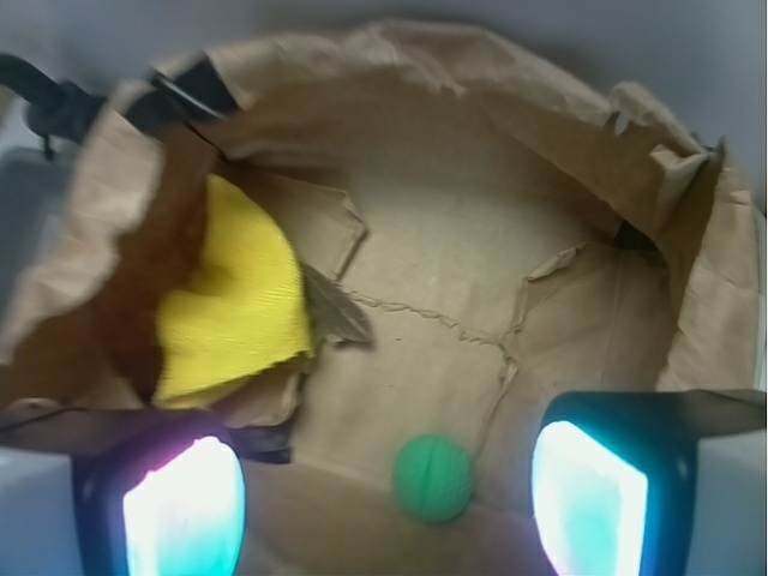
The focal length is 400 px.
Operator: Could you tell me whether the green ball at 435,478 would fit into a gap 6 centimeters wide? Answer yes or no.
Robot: yes
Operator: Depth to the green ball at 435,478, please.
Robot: The depth is 18 centimeters.
